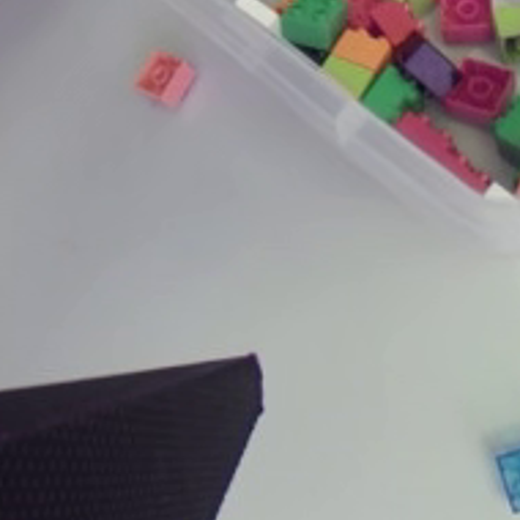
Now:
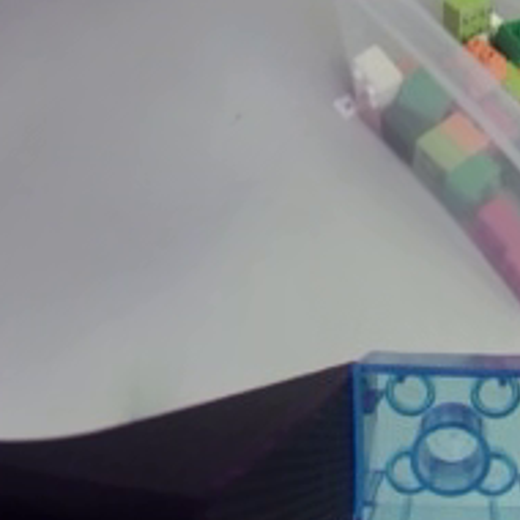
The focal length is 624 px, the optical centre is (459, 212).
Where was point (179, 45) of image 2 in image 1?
[91, 52]
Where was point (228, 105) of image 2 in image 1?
[143, 96]
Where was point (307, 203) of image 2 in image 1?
[231, 172]
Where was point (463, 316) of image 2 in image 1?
[405, 248]
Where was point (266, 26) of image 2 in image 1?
[164, 1]
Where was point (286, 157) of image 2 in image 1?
[203, 131]
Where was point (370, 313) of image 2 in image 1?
[311, 270]
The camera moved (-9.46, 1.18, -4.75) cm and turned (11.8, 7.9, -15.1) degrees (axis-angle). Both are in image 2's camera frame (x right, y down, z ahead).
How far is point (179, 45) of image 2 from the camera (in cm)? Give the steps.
Same point in image 1: (91, 52)
Lens distortion: too large to triangulate
Depth by eye ≈ 46.3 cm
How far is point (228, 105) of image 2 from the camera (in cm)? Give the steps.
Same point in image 1: (143, 96)
Lens distortion: too large to triangulate
Depth by eye ≈ 43.9 cm
